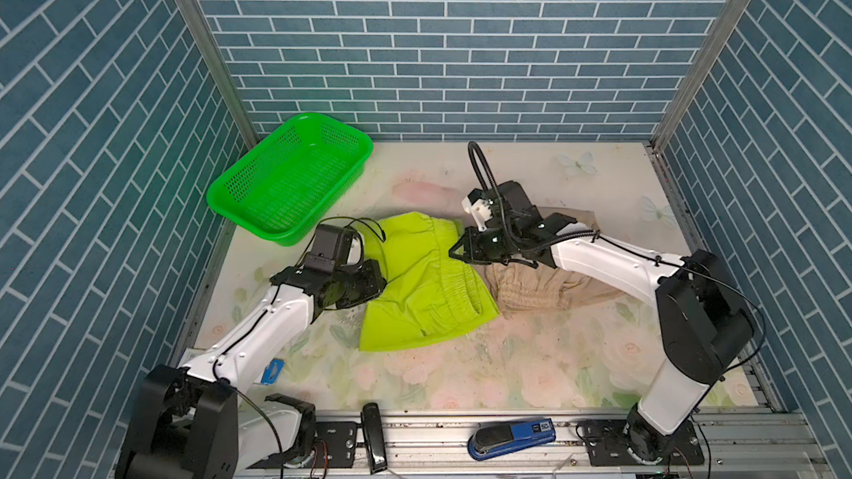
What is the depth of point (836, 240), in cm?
71.1
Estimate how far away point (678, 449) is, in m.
0.721
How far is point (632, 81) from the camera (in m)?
1.122
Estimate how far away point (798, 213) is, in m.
0.788
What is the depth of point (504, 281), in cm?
91.1
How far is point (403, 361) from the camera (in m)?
0.857
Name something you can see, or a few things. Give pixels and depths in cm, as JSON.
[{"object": "green plastic basket", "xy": [286, 180], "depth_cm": 115.8}, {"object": "black remote-like device", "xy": [372, 425], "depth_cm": 75.0}, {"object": "blue black stapler", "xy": [493, 438], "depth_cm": 71.2}]
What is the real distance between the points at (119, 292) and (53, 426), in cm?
20.5
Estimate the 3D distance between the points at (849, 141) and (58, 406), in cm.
129.3
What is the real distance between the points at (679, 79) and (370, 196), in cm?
87.8
